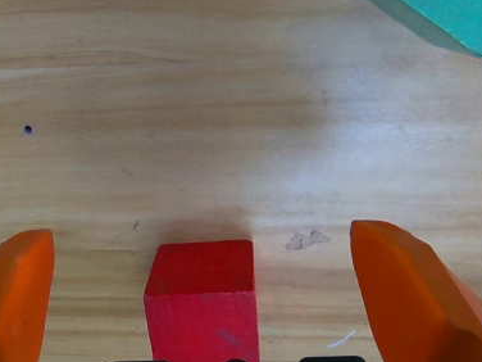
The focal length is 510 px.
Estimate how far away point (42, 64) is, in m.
0.19
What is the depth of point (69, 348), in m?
0.25
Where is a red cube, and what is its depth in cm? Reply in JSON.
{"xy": [201, 306], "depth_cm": 17.9}
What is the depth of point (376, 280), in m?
0.12
